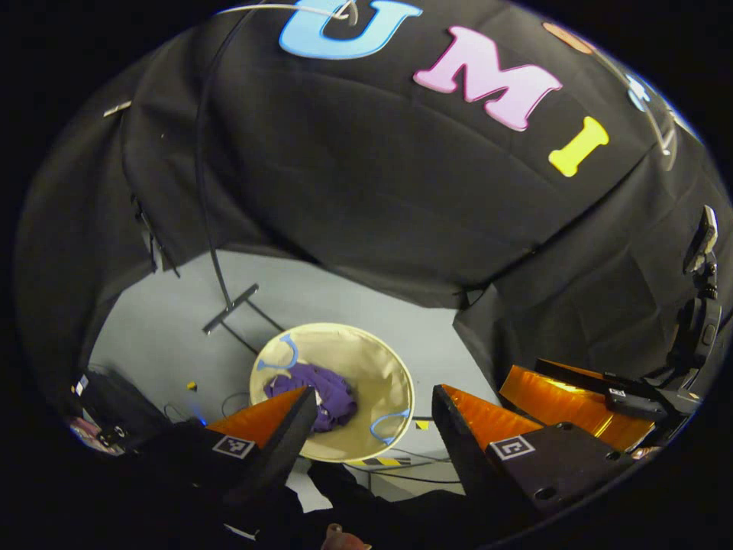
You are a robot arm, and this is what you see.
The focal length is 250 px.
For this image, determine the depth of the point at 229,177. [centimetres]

about 63.9 centimetres

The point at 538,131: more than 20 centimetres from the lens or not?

yes

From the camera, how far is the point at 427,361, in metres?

about 0.983 metres

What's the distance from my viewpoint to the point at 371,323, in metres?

about 1.016 metres

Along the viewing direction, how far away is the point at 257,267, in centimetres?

about 99.6 centimetres

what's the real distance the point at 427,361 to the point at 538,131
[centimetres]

about 104.7 centimetres

